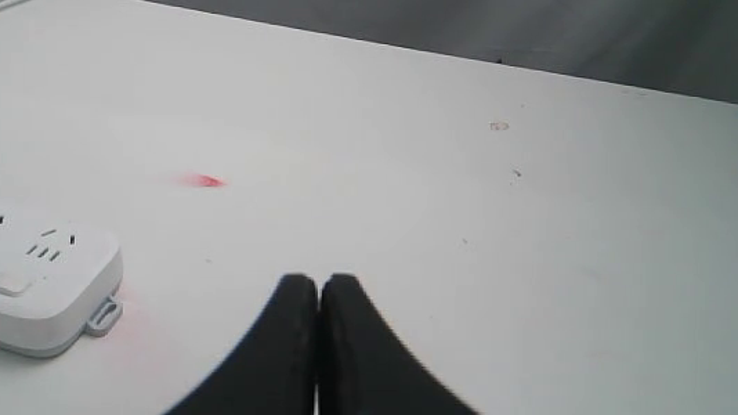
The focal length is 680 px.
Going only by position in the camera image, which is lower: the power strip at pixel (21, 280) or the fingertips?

the fingertips

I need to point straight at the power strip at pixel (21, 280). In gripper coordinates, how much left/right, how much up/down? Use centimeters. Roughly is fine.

left 13 centimeters, down 9 centimeters

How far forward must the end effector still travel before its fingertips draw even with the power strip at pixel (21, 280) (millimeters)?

183 millimeters

